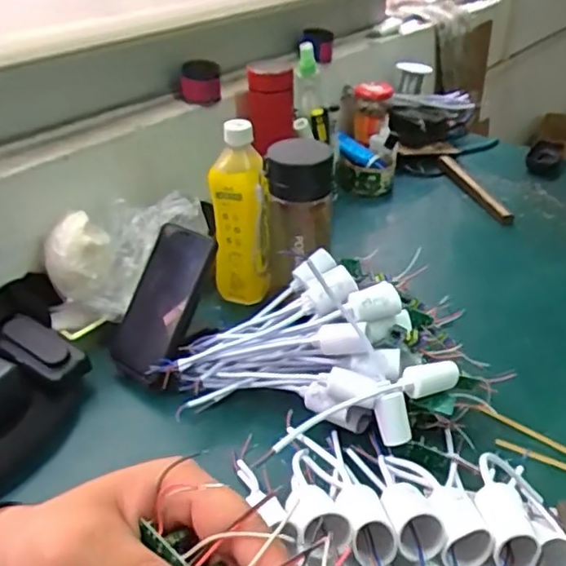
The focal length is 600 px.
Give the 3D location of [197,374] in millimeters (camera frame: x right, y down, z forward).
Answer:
(-85, 92, 595)

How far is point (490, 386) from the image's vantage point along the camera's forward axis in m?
0.588

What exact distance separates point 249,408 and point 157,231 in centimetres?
21.6

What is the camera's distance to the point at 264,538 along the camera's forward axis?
21.1 cm

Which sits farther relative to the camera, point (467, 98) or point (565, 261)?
point (467, 98)

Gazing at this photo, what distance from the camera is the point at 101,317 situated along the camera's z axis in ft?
2.165

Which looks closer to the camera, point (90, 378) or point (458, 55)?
point (90, 378)

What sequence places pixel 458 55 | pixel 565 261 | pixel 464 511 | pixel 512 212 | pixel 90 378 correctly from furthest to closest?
pixel 458 55, pixel 512 212, pixel 565 261, pixel 90 378, pixel 464 511

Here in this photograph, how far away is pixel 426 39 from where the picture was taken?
46.29 inches

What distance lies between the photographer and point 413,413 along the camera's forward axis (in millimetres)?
547

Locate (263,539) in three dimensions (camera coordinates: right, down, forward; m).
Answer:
(-0.007, 0.091, 0.211)

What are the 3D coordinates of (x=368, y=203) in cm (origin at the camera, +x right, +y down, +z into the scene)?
(14.2, -13.3, 99.6)

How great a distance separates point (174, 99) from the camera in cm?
79.1

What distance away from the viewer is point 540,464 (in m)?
0.527

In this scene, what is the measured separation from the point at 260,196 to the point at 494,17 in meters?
1.093

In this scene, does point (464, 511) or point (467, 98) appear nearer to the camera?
point (464, 511)

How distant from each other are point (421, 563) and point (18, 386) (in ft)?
1.384

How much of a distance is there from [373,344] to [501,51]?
4.137 ft

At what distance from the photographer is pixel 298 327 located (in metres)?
0.573

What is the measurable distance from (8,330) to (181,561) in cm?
46.9

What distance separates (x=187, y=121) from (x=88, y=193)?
172 mm

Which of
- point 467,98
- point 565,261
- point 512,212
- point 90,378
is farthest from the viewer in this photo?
point 467,98

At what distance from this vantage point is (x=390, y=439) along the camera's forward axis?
0.529 metres
